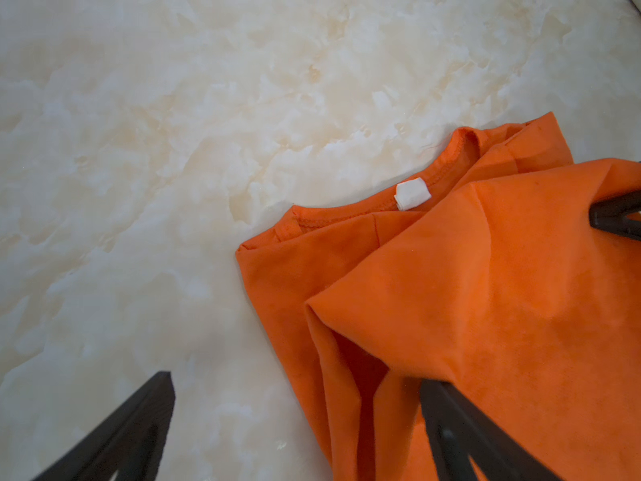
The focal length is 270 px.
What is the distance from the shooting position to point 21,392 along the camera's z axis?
4.82 inches

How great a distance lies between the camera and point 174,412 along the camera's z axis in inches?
5.40

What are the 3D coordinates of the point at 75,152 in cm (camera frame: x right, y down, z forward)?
(-14.9, -5.0, 15.0)

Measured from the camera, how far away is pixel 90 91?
0.16 metres

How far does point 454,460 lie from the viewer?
8.5 centimetres

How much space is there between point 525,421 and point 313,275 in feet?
0.48

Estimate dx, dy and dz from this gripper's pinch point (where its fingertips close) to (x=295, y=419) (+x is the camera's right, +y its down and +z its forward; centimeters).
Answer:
(-0.7, 4.4, 5.5)

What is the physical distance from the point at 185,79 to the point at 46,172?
10.0cm

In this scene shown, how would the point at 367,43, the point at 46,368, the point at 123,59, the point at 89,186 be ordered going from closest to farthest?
the point at 46,368 → the point at 89,186 → the point at 123,59 → the point at 367,43

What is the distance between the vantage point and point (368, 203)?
18.4cm

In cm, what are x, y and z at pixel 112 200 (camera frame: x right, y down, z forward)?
(-12.4, -2.2, 15.0)

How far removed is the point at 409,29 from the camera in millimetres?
233

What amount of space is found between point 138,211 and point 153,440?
4.64 inches

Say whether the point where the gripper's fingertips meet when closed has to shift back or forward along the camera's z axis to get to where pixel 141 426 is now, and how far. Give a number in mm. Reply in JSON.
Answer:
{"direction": "back", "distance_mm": 22}

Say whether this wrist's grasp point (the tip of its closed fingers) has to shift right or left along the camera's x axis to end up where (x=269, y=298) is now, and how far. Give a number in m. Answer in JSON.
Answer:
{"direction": "left", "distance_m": 0.022}

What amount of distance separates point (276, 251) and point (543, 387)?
0.580 ft

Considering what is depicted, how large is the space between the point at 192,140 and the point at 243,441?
0.17 meters

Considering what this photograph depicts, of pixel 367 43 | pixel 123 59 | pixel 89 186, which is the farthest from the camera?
pixel 367 43

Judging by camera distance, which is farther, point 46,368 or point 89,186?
point 89,186

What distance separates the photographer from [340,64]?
209mm

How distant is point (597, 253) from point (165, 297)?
0.879 feet

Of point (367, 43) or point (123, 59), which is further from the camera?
point (367, 43)

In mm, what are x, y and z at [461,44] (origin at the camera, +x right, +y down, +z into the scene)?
(122, -160, 242)

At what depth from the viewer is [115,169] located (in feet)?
0.51

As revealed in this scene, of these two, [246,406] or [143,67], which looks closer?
[246,406]

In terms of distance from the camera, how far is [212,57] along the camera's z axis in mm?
185

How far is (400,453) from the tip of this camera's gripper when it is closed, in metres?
0.05
